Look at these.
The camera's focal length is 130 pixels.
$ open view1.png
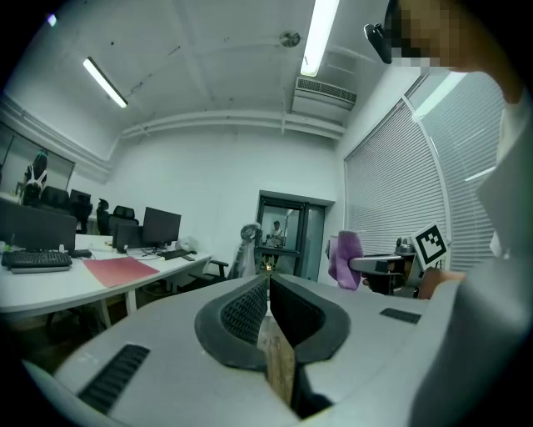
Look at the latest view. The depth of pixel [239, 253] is 1.03 m.
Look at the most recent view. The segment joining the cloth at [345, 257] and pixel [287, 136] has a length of 2.35 m.
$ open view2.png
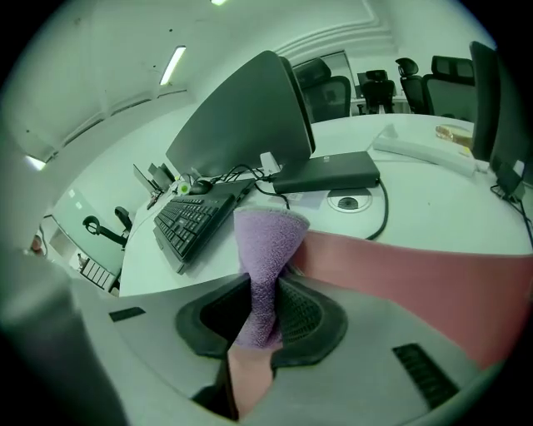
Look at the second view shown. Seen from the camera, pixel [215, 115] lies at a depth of 0.28 m.
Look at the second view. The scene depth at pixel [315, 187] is 0.21 m.
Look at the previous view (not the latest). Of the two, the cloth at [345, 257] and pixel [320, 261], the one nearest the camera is the cloth at [345, 257].
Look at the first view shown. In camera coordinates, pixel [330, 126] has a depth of 1.58 m.
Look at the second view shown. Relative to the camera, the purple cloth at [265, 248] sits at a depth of 0.10 m.
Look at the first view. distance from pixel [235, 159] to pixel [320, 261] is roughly 2.29 m
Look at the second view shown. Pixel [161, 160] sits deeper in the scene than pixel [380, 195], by 2.69 m.
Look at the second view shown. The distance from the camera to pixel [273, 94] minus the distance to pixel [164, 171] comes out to -0.74 m.
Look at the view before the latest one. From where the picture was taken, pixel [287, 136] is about 2.05 m away.
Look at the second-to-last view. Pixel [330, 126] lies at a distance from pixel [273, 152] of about 0.99 m.
